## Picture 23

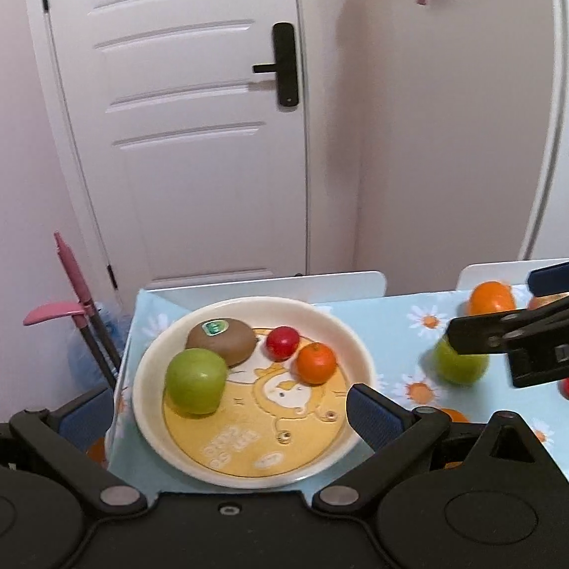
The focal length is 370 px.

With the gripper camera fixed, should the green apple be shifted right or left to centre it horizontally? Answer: right
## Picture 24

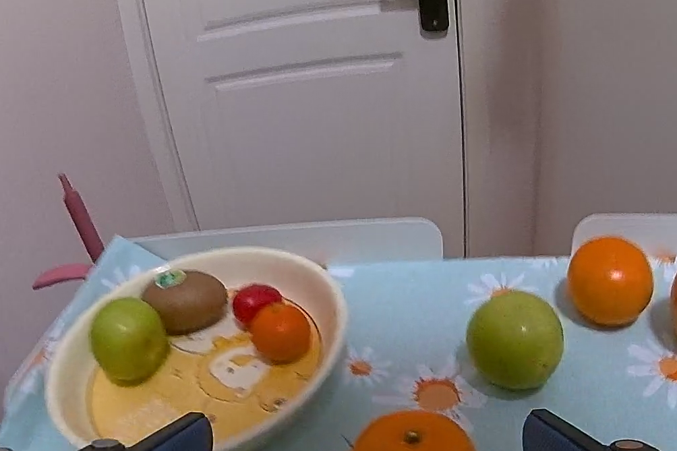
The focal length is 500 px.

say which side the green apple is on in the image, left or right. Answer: right
